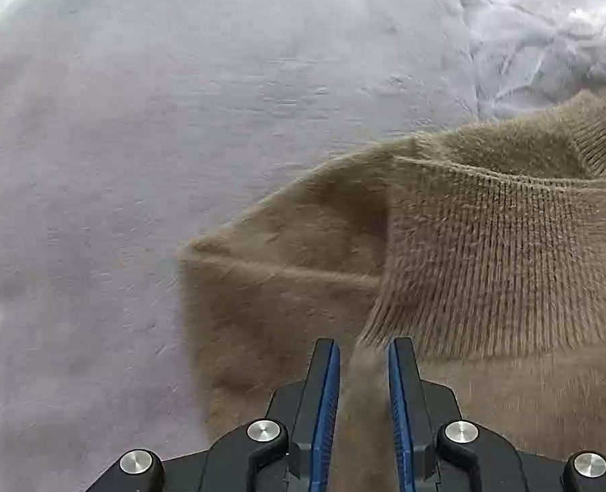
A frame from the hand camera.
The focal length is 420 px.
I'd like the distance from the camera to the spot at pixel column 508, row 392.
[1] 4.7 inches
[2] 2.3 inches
[1] 4.7 inches
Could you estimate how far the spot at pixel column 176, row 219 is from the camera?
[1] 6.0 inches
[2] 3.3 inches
[1] 6.0 inches
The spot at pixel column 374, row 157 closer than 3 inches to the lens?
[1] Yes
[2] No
[2] No
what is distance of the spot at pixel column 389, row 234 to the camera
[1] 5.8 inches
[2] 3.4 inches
[1] 5.8 inches
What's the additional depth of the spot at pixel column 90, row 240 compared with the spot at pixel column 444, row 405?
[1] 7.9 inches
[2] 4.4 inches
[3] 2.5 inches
[3] 2.5 inches
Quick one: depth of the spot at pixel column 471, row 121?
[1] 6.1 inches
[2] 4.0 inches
[1] 6.1 inches
